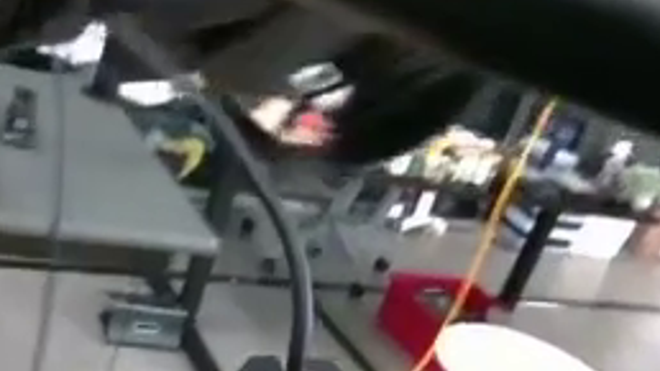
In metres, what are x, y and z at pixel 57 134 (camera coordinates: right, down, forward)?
(-0.375, -0.071, 1.106)

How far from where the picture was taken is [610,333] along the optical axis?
3975 millimetres

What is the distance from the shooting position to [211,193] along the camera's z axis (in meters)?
2.844

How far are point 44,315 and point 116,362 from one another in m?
0.258

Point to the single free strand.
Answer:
[295,356]

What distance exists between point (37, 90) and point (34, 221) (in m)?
0.449

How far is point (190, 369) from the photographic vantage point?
8.234ft

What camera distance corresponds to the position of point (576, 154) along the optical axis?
3.148m

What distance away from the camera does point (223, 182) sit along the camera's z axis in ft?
9.084

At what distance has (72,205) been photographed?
0.929 metres

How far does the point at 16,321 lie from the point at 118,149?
1.511 metres

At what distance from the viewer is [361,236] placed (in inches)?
149.58

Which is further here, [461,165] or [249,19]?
[461,165]

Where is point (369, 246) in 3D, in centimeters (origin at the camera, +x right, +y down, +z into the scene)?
(16.6, 28.1, 378.3)

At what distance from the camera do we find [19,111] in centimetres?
108.0

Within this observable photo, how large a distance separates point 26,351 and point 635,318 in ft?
10.152
